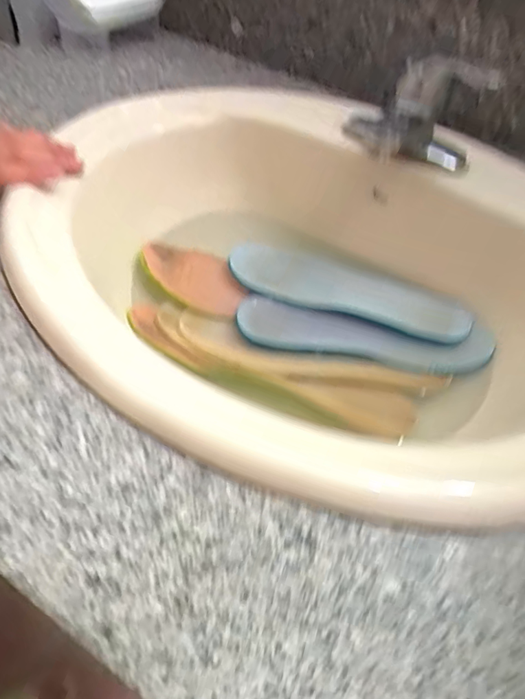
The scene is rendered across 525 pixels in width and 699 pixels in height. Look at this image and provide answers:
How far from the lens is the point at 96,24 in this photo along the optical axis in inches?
22.54

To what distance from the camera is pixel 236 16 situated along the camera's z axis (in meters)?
0.584

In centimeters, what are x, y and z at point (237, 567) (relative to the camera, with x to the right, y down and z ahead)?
(-1.2, 10.1, 22.5)

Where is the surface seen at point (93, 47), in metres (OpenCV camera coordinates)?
(-0.198, -0.353, 0.570)

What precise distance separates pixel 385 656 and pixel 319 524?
61mm

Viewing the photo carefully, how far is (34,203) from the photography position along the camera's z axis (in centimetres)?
37.7

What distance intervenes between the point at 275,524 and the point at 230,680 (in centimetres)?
6.6

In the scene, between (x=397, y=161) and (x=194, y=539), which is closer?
(x=194, y=539)

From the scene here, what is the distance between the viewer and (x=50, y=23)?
57.1 cm

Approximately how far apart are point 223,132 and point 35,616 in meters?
0.809

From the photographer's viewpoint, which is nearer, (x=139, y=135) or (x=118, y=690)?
(x=139, y=135)

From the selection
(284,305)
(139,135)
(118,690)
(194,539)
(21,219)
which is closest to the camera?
(194,539)

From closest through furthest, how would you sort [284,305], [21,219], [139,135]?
[21,219] → [284,305] → [139,135]

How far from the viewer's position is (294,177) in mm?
503

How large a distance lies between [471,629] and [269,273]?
13.40 inches

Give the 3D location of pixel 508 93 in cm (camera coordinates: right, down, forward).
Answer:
(26.9, -28.1, 53.3)

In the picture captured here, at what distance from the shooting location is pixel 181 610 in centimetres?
21.3

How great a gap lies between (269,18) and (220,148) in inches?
7.86

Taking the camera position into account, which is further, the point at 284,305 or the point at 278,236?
the point at 278,236

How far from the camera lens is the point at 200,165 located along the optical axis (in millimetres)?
506

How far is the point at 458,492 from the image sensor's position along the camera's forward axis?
0.251 m

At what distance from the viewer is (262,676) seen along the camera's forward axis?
0.199 m

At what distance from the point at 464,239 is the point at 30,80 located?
1.640 feet
